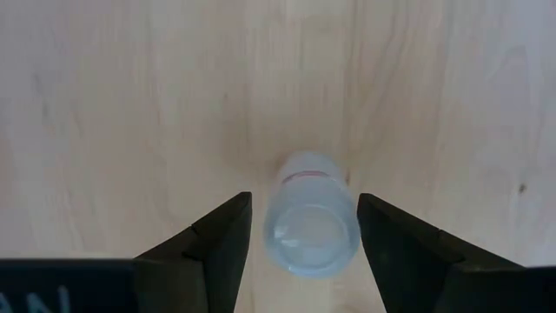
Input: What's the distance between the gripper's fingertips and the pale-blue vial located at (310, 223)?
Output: The gap is 1.3 centimeters.
